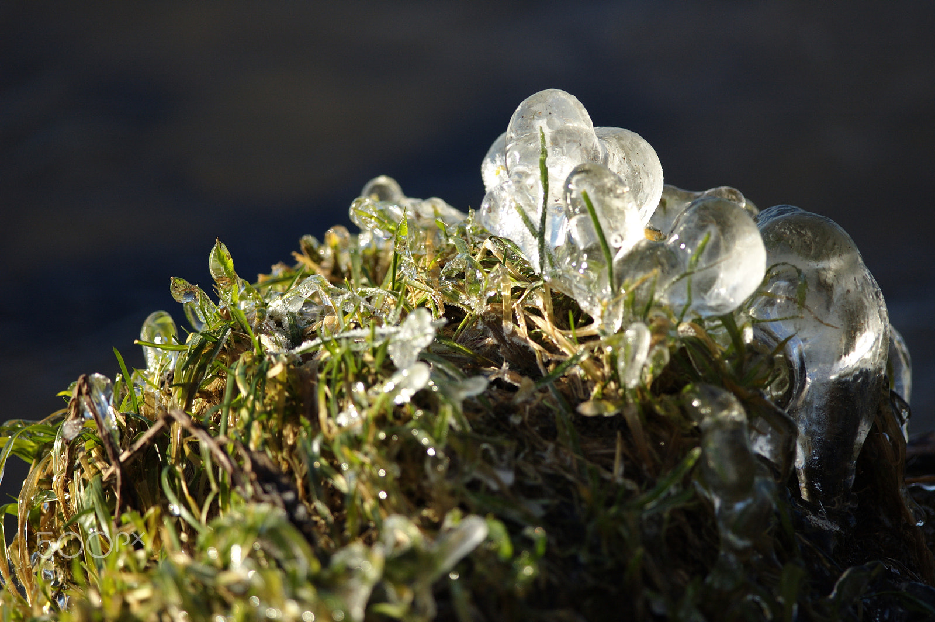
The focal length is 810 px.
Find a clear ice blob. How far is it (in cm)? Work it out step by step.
Location: (823, 342)
Edge pixels: (803, 210), (845, 505)
Span in the image = √((845 - 803)² + (505 - 210)²) = 298 px
Actual span ≈ 7.6 cm
Depth = focal length · actual span / span in the image = 810 · 7.6 / 298 = 20.7 cm
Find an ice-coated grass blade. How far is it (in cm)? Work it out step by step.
Location: (544, 199)
Edge pixels: (540, 127), (542, 271)
Span in the image = √((542 - 540)² + (271 - 127)²) = 144 px
Actual span ≈ 3.6 cm
Depth = focal length · actual span / span in the image = 810 · 3.6 / 144 = 20.2 cm
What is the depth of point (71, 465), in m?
0.210
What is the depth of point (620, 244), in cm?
19.0
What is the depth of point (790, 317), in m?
0.203
